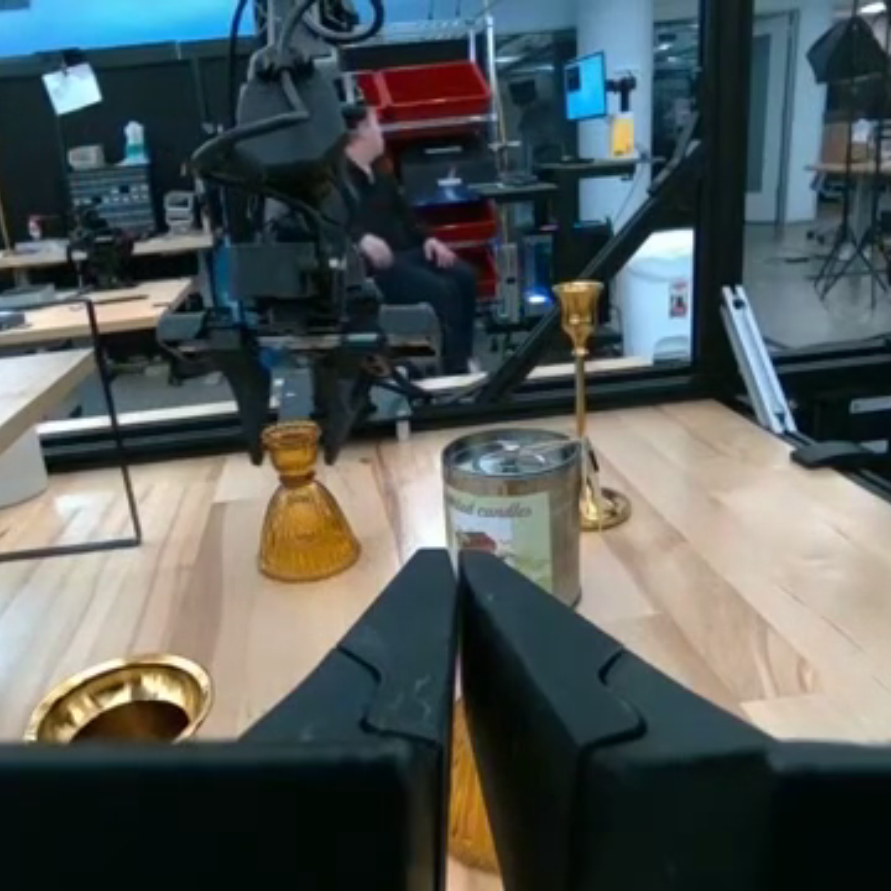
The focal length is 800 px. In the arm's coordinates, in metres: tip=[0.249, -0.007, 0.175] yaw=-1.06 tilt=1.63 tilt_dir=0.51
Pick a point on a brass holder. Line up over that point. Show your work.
Brass holder: pixel (308, 535)
Where the gripper would land: below the picture
Error right in the picture ≈ -0.073 m
Error up in the picture ≈ 0.375 m
Picture right, in the arm's axes = (cos(yaw), sin(yaw)) = (cos(-1.06), sin(-1.06)) = (0.489, -0.872)
Picture up, in the arm's axes = (-sin(yaw), cos(yaw)) = (0.872, 0.489)
Move = error right × picture right + error up × picture up = -0.073 × (0.489, -0.872) + 0.375 × (0.872, 0.489) = (0.291, 0.247) m
Target = tip + move = (0.249, -0.007) + (0.291, 0.247) = (0.540, 0.240) m
Length of the move = √(0.291² + 0.247²) = 0.382 m
Already lined up (within 0.02 m)? 0.382 ≥ 0.02, so no
